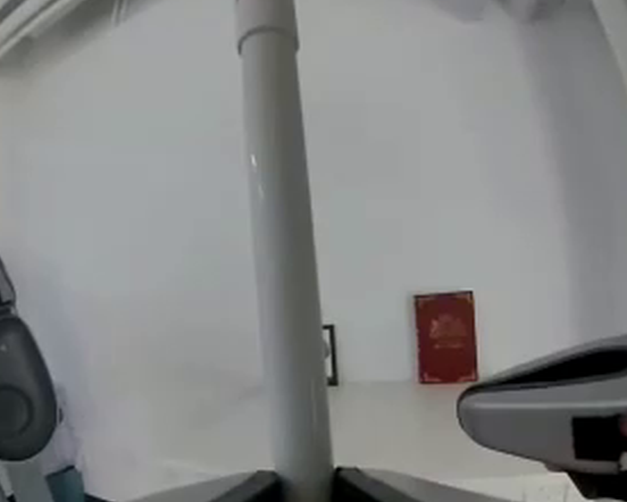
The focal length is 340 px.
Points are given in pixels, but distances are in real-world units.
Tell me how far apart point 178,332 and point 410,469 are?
1.056 m

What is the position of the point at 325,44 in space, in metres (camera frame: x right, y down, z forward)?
(0.051, -0.776, 1.210)

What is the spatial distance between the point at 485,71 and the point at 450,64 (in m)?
0.115

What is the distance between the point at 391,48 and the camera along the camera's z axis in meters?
1.139

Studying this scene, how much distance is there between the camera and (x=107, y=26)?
1610mm

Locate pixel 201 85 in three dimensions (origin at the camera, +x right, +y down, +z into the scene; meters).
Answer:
(-0.462, -0.706, 1.353)

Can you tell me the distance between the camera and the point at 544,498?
39.0 centimetres

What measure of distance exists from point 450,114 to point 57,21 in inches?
99.87

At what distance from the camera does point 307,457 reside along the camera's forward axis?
3.55 inches

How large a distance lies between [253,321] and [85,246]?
3.200ft

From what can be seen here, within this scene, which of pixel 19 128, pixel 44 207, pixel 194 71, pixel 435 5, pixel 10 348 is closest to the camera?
pixel 10 348

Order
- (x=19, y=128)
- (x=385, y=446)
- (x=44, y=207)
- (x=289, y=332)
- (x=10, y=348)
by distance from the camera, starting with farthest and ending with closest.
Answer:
(x=19, y=128) → (x=44, y=207) → (x=10, y=348) → (x=385, y=446) → (x=289, y=332)

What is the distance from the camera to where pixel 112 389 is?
136.2 centimetres

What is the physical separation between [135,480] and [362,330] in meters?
1.328

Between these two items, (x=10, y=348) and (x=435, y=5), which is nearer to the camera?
(x=10, y=348)

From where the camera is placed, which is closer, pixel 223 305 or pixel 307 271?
pixel 307 271

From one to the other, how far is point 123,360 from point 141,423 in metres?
0.299

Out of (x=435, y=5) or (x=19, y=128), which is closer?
(x=435, y=5)

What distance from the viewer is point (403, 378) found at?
102.5 centimetres

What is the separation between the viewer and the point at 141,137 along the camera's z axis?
1.421 metres

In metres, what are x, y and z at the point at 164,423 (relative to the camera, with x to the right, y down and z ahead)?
(-0.633, 0.724, 1.265)

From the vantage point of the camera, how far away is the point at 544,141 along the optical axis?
973 millimetres

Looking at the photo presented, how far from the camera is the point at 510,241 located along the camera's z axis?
3.206ft
